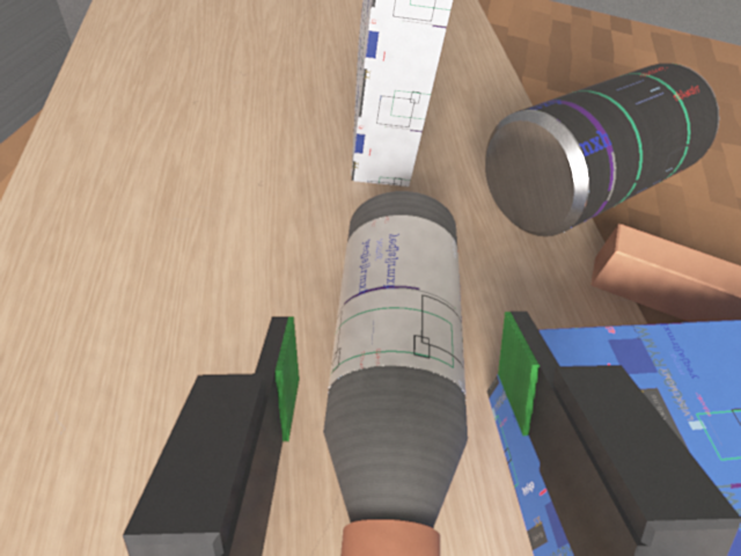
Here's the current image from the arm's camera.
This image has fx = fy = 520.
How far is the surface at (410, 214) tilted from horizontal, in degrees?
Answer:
2
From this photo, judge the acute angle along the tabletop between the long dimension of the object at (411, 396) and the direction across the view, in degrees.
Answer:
86
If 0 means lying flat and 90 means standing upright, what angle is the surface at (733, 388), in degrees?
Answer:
0
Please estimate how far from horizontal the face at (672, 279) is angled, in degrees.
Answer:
89
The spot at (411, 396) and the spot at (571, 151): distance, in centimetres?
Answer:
14.5
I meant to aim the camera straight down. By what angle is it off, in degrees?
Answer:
39
